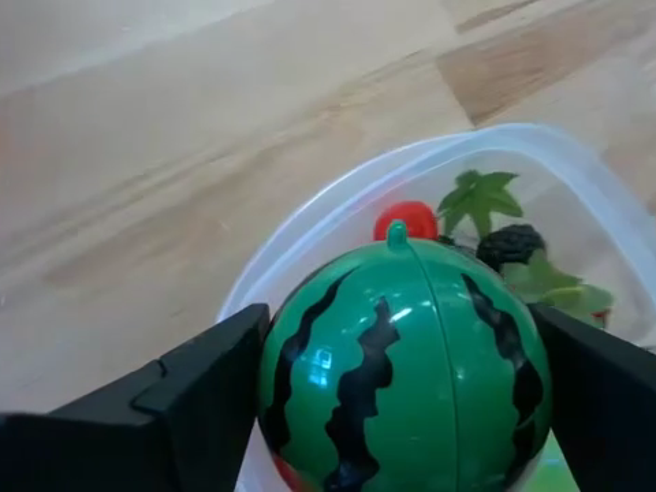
Prompt: What's the camera's distance to pixel (474, 287)? No need to be exact.
Response: 80 millimeters.

Prompt: Which is nearer to us in this shot, pixel (38, 185) or pixel (625, 356)?
Response: Pixel (625, 356).

Prompt: is the camera less than 100 millimeters away from pixel (653, 421)
Write 1 for yes and 0 for no.
Response: 1

Prompt: Quick one: depth of pixel (299, 101)? No need to be exact.
Response: 192 millimeters.

Prompt: How far from the camera would you say pixel (547, 384) is? No need to be exact.
Response: 79 millimeters.

